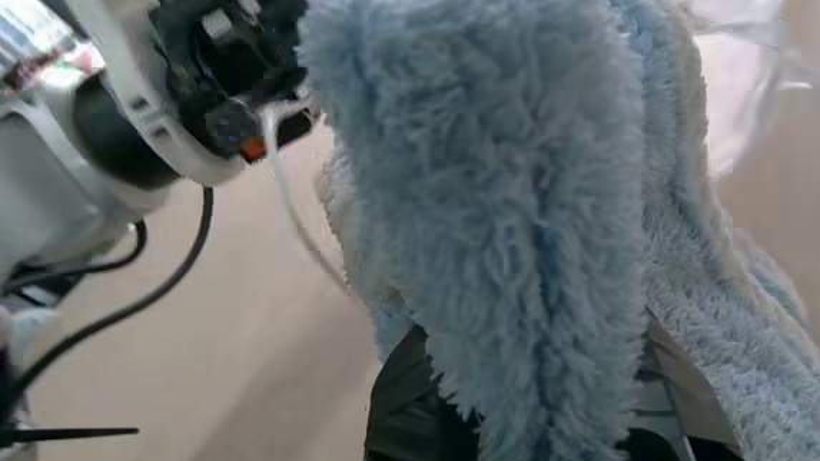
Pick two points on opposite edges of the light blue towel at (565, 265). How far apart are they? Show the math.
True size ≈ 6.9 cm
Edge pixels: (379, 342), (715, 204)
Size in pixels = √((715 − 379)² + (342 − 204)²) = 363 px
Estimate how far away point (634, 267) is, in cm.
6.0
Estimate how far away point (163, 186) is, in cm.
23.0
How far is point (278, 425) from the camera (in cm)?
31.6
